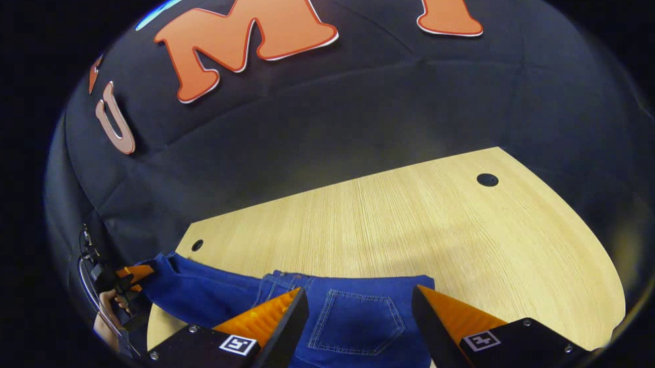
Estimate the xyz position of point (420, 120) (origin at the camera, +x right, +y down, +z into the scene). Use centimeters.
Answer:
(21.4, -17.6, 45.0)

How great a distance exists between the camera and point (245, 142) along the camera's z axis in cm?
49.6

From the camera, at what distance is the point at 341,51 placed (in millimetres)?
345

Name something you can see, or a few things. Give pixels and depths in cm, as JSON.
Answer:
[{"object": "wooden table", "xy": [431, 236], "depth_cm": 34.5}]

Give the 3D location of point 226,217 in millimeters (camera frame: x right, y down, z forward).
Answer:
(-352, 120, 666)

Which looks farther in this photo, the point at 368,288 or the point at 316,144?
the point at 316,144

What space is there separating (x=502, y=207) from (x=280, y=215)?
545 mm

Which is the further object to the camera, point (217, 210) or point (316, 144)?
point (217, 210)

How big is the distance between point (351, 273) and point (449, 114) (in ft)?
1.524

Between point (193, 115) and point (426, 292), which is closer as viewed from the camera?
point (426, 292)

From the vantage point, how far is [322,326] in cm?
23.0

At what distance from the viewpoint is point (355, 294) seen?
257 millimetres

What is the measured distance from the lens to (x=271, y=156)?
527mm

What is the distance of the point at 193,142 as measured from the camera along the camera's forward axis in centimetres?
48.5

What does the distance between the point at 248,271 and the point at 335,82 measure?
507 millimetres

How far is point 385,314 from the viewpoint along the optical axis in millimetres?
220

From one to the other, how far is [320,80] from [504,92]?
47.1 centimetres

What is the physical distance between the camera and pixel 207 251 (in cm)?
55.1
